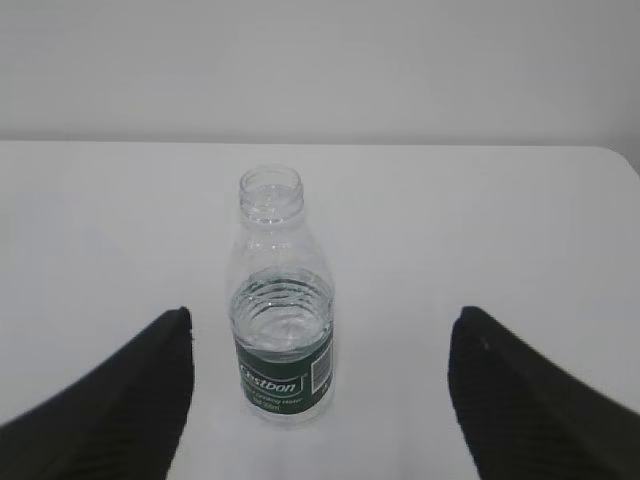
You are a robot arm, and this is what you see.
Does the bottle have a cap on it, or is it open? Open, with no cap
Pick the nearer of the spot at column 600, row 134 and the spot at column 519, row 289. the spot at column 519, row 289
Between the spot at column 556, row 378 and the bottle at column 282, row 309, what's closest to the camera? The spot at column 556, row 378, by the look of it.
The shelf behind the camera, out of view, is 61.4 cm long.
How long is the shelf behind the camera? 61.4 cm
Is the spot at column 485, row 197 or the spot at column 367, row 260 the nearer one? The spot at column 367, row 260 is closer to the camera.
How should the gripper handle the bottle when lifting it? Grip gently and keep it level
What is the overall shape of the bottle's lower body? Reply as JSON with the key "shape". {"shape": "cylinder"}
